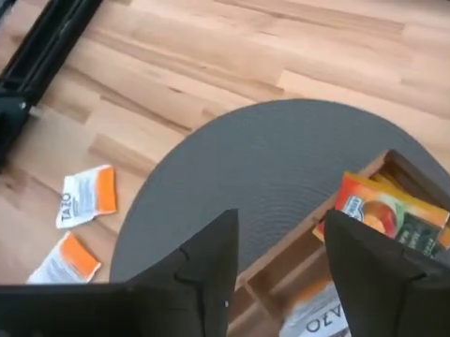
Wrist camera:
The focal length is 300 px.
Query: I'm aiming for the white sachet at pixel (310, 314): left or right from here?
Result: right
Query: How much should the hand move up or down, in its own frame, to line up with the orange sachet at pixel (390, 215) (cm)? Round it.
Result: down by 5 centimeters
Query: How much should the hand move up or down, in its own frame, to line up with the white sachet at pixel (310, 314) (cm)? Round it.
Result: down by 11 centimeters
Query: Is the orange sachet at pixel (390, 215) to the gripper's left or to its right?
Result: right
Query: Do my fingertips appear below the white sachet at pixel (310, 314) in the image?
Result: no
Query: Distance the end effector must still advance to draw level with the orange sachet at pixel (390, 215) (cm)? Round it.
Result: approx. 10 centimeters
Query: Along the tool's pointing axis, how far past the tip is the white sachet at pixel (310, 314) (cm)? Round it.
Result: approx. 7 centimeters
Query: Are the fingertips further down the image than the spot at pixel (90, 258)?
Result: no
